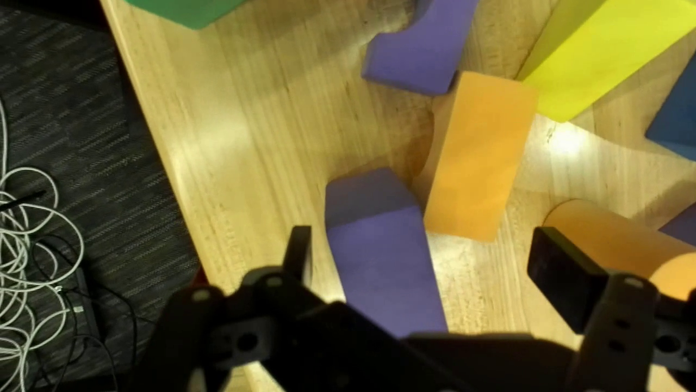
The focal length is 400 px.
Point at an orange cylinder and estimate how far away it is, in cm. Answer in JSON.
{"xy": [608, 239], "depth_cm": 19.5}
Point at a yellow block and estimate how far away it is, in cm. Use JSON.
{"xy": [592, 60], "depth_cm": 18.5}
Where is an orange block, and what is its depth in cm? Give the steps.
Position in the image: (481, 158)
Endpoints: (445, 234), (496, 76)
Size in the image = sqrt((496 - 445)^2 + (234 - 76)^2) = 166 px
Physical size ≈ 7.8 cm
Distance from the camera = focal length * physical size / size in the image = 400 * 7.8 / 166 = 18.8 cm
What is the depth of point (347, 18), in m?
0.20
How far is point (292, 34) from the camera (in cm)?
20.4
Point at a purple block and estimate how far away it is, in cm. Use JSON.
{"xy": [383, 267], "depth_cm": 15.9}
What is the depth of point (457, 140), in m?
0.18
